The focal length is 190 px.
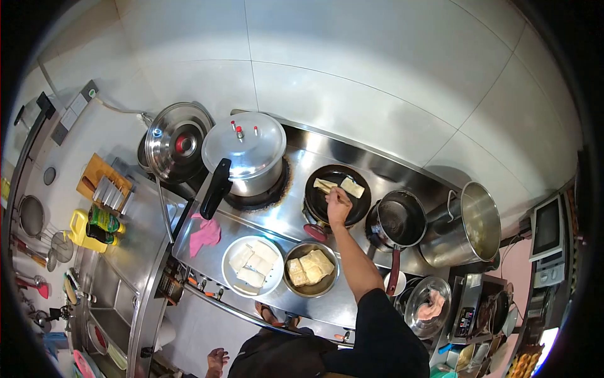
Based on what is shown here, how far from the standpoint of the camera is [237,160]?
0.610 meters

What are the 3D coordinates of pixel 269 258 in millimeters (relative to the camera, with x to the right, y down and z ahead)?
(-99, 230, 681)

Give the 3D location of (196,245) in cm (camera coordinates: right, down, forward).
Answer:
(-43.9, 21.8, 74.9)

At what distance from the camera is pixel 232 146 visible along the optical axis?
2.025ft

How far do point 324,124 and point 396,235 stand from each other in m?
0.574

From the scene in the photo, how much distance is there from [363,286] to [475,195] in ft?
2.155

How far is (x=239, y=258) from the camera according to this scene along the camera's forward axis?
669 millimetres

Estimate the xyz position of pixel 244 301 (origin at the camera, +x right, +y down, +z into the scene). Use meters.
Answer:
(-0.405, 0.823, 1.310)

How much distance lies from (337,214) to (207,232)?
21.49 inches

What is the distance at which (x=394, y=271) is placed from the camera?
56.7cm

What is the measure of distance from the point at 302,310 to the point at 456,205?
71.6 cm

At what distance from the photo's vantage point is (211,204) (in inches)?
21.52

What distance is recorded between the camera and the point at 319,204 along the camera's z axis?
863 millimetres

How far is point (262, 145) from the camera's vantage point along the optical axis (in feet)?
2.087

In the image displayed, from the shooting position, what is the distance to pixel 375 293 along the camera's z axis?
37.9cm

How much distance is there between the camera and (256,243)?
69.2cm

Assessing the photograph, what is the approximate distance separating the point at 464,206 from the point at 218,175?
0.914m

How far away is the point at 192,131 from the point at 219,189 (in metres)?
0.512
